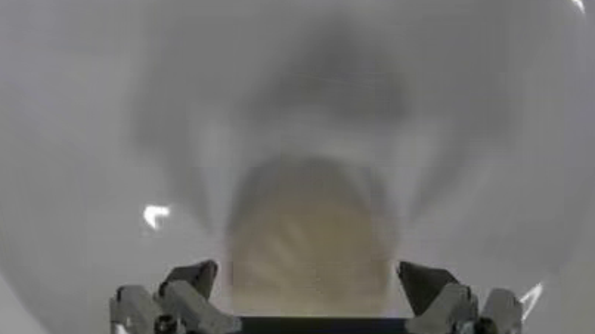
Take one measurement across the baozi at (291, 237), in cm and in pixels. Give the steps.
True span ≈ 8.8 cm
Edges: (226, 237), (394, 237)
Apparent span = 394 − 226 = 168 px
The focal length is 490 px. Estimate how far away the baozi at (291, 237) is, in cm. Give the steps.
Distance = focal length × true span / apparent span = 490 × 8.8 / 168 = 25.7 cm
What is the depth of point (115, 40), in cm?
23.4
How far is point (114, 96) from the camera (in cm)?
23.7
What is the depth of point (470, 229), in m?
0.26
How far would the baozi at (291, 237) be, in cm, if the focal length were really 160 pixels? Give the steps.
Distance = focal length × true span / apparent span = 160 × 8.8 / 168 = 8.4 cm
